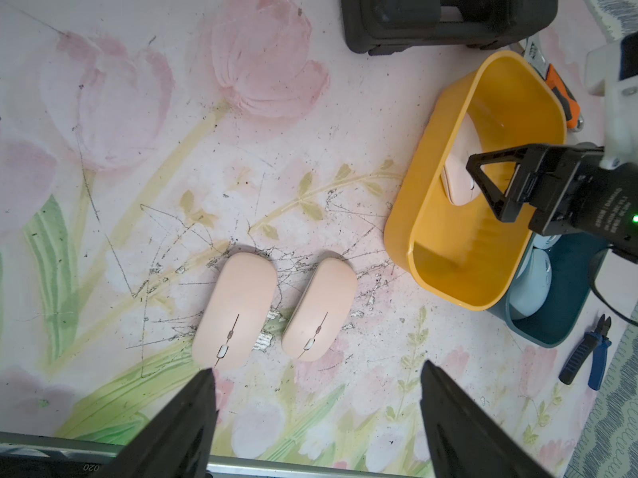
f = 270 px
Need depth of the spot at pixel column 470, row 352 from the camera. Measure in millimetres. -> Depth: 412 millimetres.
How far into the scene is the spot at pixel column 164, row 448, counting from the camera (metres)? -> It's roughly 0.067 metres from the lens.
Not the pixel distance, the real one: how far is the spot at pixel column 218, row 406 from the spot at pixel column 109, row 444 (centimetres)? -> I'd say 9.7 centimetres.
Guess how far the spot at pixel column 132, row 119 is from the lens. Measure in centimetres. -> Roughly 22.0 centimetres from the viewpoint.
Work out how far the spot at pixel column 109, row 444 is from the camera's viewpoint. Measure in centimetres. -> Approximately 25.5 centimetres.
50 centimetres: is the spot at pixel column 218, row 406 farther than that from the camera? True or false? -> False
